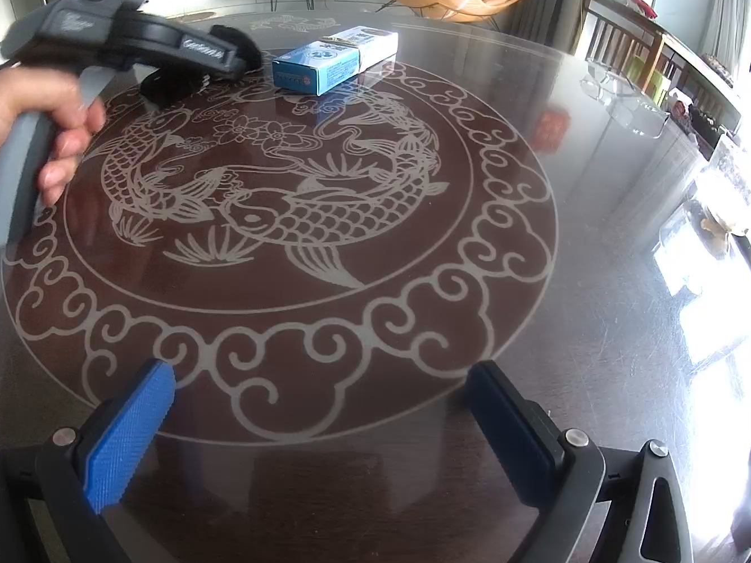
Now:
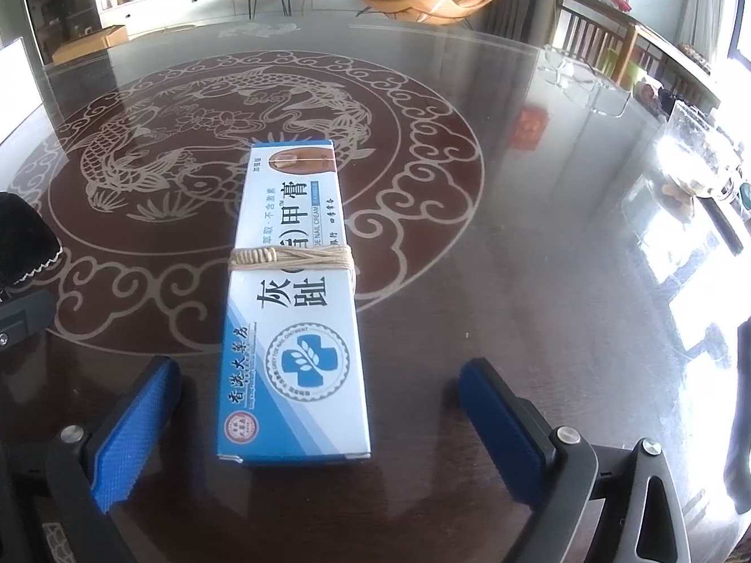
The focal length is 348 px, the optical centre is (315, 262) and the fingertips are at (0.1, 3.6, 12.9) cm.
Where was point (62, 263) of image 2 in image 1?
[85, 310]
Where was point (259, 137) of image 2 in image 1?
[316, 158]
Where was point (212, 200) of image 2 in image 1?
[269, 242]
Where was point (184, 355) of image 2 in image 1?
[254, 445]
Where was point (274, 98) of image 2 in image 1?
[326, 108]
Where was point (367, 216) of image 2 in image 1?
[451, 272]
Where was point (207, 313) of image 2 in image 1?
[278, 395]
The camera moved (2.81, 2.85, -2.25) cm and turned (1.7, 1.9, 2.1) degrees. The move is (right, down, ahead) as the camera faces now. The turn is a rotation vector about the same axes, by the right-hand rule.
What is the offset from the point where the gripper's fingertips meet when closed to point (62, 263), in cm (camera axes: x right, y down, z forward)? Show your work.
Match in image 1: (85, 310)
Lens distortion: too large to triangulate
Estimated depth ≈ 14.8 cm
Right of the camera ≈ -13.4 cm
Down from the camera ≈ 0.1 cm
Offset = (right, down, depth) - fingertips = (-13.4, 0.1, 14.8) - (0.1, 3.6, 12.9) = (-13.5, -3.5, 1.9) cm
Is that point where the fingertips would close? no
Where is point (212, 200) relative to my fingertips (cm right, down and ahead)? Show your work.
Match in image 1: (269, 242)
Lens distortion: small
With the camera's turn undone = (269, 242) rotated by (-1.7, -1.9, -2.1) degrees = (257, 254)
Shift in y = 254 - 200 = 54 px
Pixels from centre = 254 - 262 = -8 px
Depth = (focal length * move down - pixels from centre * move ahead) / shift = (348 * 2.85 - (-8) * (-2.25)) / 54 = (991.8 - 18) / 54 = 973.8 / 54 = 18.0 cm
Right of the camera ≈ -5.6 cm
Down from the camera ≈ -3.3 cm
Offset = (right, down, depth) - fingertips = (-5.6, -3.3, 18.0) - (0.1, 3.6, 12.9) = (-5.7, -6.9, 5.1) cm
Is that point where the fingertips would close? no
